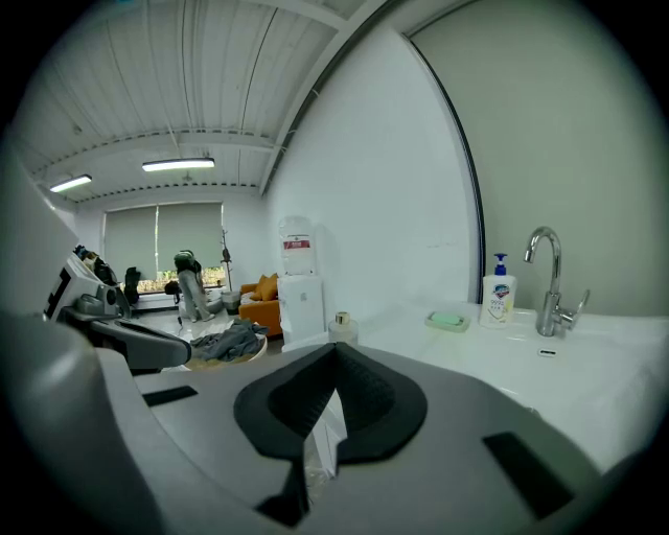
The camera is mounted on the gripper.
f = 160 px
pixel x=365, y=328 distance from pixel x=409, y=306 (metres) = 0.21
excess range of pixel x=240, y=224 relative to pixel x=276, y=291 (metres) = 1.36
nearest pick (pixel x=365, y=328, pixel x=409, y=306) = pixel x=365, y=328
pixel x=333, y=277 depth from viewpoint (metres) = 1.14
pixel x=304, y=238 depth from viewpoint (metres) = 1.22
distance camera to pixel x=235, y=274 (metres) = 3.53
